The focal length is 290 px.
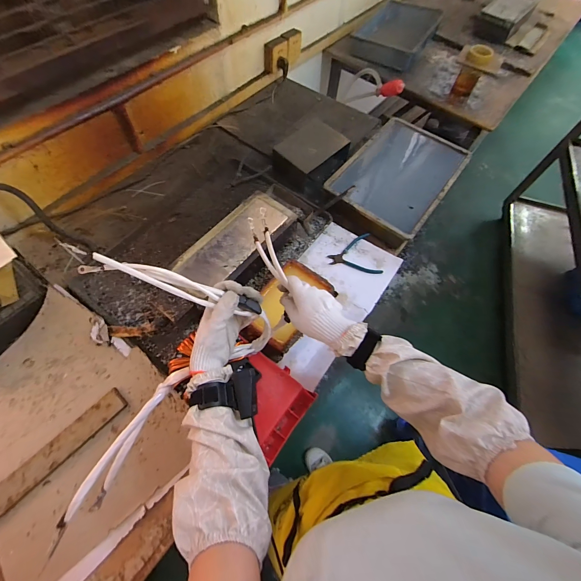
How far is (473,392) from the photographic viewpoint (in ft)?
1.186

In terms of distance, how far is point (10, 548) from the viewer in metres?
0.529

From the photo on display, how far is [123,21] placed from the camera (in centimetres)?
70.9

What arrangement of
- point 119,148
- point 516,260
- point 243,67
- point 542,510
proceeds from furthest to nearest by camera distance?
point 516,260 > point 243,67 > point 119,148 > point 542,510

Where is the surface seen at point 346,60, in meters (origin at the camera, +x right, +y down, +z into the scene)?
(0.269, -1.109, 1.395)

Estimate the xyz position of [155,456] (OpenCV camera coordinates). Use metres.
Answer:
(-0.283, 0.348, 0.605)

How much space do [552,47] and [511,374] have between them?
168.1 centimetres

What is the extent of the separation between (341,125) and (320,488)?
46.61 inches

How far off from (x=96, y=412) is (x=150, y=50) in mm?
937

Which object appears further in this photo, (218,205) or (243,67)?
(243,67)

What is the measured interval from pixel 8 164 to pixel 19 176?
36 mm

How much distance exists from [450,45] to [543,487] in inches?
78.09

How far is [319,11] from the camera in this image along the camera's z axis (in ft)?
4.036

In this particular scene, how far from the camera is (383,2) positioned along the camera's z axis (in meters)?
1.500

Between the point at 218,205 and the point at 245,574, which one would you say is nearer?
the point at 245,574

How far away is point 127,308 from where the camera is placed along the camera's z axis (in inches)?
28.17

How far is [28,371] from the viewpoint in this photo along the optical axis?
662 millimetres

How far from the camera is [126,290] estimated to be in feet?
2.433

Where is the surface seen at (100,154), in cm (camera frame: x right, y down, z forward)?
(-55.4, -39.6, 84.0)

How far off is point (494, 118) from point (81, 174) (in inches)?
59.53

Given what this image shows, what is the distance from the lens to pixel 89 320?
651mm

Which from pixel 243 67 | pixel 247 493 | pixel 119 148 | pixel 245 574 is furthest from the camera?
pixel 243 67

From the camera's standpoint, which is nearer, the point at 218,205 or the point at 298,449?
the point at 218,205
